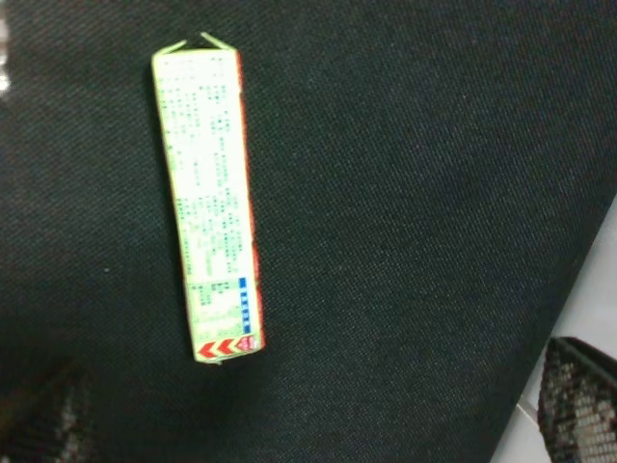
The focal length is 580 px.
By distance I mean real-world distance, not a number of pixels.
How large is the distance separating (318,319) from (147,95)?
129mm

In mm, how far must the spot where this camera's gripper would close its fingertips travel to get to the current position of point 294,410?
187

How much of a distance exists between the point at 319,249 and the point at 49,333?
12.0cm

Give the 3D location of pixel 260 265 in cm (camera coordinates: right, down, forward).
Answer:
(-2.1, 1.3, 26.1)

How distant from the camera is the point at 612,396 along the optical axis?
3.82 inches

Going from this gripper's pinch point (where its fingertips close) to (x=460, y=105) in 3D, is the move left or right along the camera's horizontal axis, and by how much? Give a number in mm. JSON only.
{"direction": "right", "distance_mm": 63}

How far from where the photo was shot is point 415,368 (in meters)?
0.310

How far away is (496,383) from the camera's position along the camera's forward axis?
331mm

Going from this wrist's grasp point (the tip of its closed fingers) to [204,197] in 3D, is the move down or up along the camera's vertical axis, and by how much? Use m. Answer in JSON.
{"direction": "up", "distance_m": 0.045}

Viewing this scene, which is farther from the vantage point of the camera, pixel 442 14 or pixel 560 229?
pixel 560 229

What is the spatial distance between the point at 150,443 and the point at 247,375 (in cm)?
5.6

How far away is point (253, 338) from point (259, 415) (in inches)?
2.35

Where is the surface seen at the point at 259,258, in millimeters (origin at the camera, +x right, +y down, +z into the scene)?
(-21, 10, 259)

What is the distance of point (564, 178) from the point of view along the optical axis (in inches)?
11.34

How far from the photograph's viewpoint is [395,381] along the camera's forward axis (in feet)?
1.015

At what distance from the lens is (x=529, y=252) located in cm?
30.1

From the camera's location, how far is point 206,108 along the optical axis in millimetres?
210

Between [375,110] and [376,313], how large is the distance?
0.101 metres

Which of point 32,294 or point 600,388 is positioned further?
point 32,294

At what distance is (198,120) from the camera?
0.210m

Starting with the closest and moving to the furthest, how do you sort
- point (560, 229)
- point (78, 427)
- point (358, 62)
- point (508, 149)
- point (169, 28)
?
1. point (78, 427)
2. point (169, 28)
3. point (358, 62)
4. point (508, 149)
5. point (560, 229)

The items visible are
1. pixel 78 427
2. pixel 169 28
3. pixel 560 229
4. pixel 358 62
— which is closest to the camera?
pixel 78 427

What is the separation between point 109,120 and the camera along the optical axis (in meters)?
0.219

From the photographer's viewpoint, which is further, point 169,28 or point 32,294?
point 32,294

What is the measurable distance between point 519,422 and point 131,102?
0.936 feet

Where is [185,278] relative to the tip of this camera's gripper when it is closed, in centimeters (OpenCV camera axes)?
(-5.4, -1.4, 11.6)

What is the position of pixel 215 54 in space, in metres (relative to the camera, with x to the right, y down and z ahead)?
(-0.032, -0.063, 0.204)
